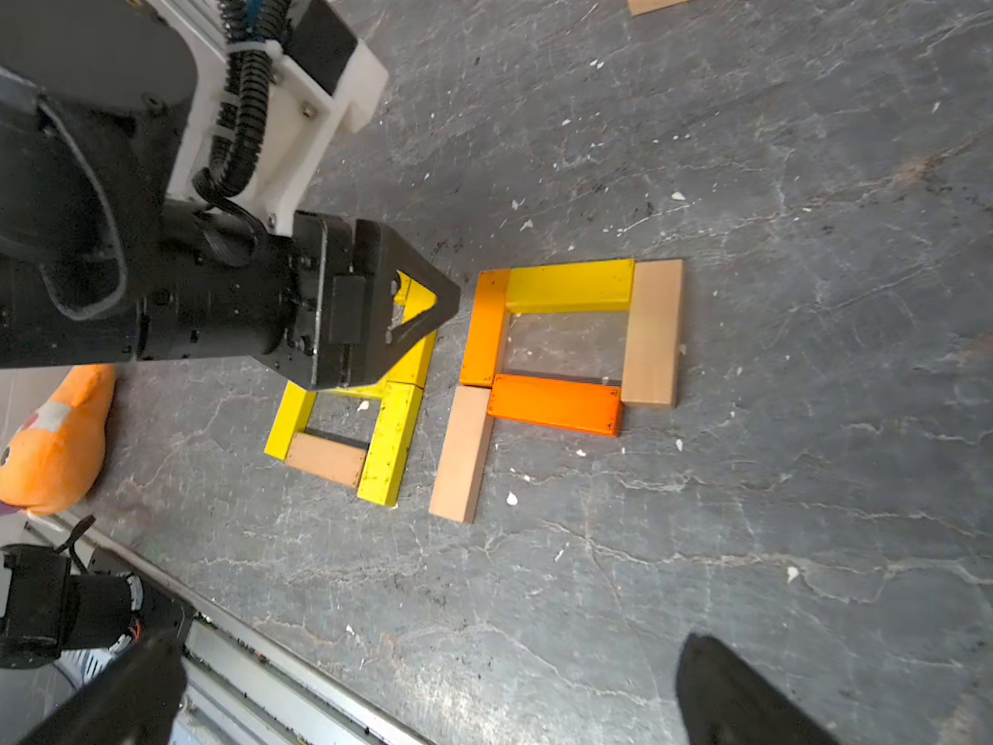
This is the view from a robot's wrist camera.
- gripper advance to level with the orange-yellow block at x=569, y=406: 231 millimetres
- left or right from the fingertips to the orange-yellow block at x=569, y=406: right
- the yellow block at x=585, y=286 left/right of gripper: right
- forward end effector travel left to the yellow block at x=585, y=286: 283 millimetres
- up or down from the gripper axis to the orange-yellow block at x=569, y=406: down
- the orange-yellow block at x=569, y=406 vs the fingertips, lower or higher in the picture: higher
